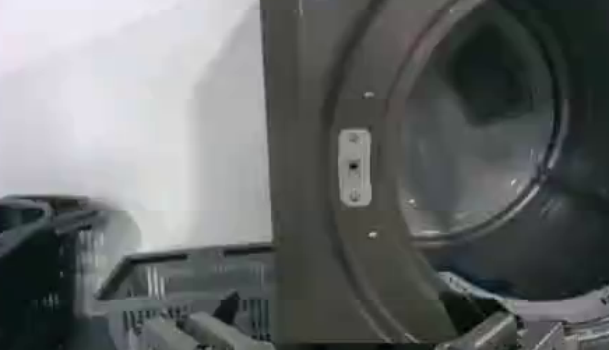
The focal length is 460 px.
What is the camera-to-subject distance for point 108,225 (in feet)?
0.25

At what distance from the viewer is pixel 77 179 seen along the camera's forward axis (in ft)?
0.25

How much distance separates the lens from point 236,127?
77 millimetres

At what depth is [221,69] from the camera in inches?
2.95

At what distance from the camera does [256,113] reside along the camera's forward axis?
0.251 ft

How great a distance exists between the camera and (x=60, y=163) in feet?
0.24

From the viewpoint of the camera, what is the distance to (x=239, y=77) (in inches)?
2.97

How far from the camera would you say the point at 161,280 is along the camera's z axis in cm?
7.3

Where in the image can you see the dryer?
[330,179]
